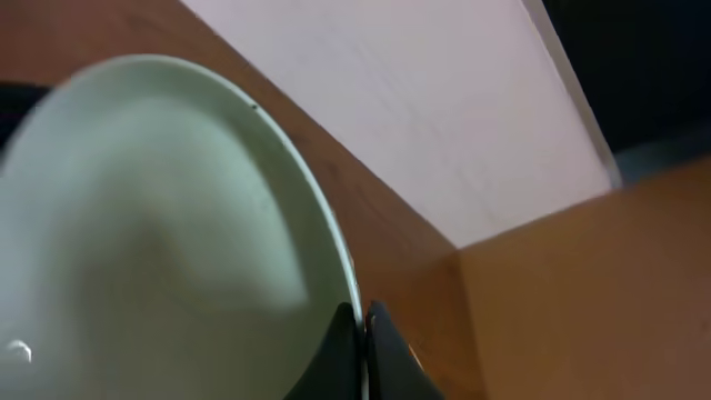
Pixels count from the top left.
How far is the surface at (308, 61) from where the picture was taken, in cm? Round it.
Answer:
About 55cm.
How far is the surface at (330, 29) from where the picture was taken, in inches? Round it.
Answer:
About 20in.
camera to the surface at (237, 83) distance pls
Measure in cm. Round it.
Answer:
About 52cm.
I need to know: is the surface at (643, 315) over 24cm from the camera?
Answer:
Yes.
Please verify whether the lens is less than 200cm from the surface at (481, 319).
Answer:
Yes.
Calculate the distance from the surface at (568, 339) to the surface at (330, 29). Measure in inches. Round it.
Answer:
About 26in.
